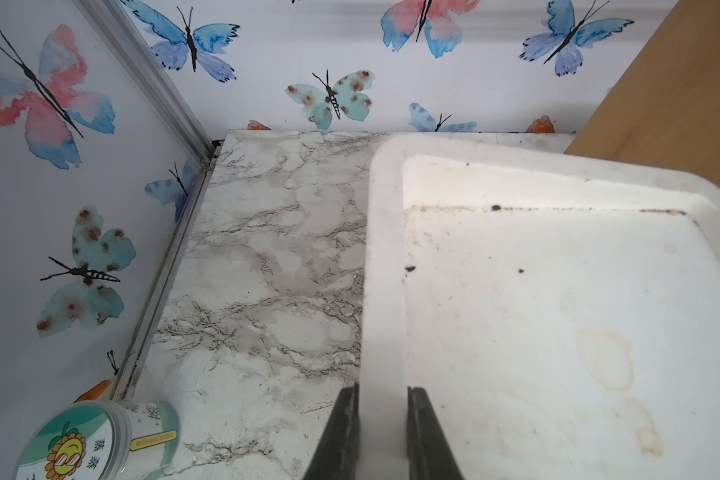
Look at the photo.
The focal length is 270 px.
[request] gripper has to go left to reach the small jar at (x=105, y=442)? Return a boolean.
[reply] True
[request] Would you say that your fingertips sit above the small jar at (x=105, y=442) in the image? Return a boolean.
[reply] True.
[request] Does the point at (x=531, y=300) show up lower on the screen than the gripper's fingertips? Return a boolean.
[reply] False.
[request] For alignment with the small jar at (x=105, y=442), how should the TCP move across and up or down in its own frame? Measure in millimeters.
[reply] Left 237 millimeters and down 161 millimeters.
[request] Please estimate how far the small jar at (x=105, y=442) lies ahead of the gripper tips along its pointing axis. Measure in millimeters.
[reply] About 74 millimeters.
